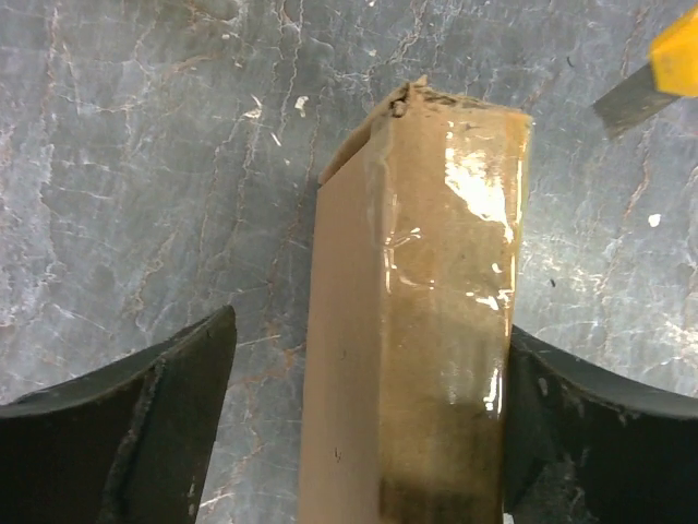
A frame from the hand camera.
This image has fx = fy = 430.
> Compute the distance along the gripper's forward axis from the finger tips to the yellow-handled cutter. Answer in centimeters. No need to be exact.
2
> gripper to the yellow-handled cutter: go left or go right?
right
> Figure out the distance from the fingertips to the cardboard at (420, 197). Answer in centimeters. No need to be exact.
7
